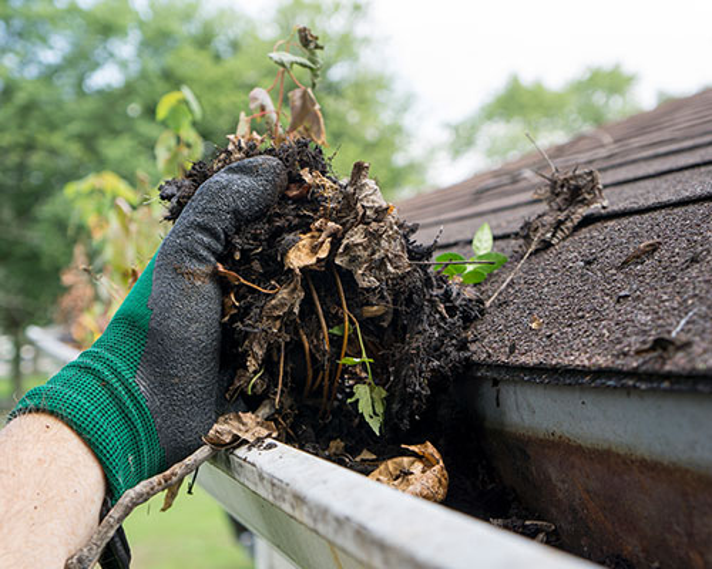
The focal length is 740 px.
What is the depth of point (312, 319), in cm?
42.8
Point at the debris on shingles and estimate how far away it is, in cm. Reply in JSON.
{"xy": [563, 206], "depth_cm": 53.7}
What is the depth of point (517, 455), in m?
0.40
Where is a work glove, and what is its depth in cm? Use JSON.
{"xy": [161, 342], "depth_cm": 41.7}
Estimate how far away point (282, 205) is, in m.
0.45
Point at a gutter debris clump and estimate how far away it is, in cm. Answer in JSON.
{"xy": [335, 310], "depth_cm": 42.9}
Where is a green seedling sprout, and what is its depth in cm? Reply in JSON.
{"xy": [474, 262], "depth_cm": 45.9}
